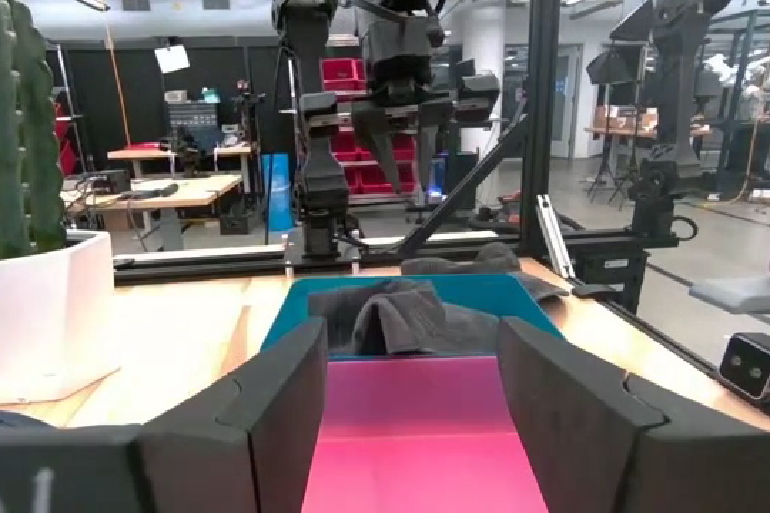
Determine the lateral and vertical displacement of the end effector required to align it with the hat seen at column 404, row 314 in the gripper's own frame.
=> 0.014 m right, then 0.115 m down
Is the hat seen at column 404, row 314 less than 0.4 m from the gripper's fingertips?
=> Yes
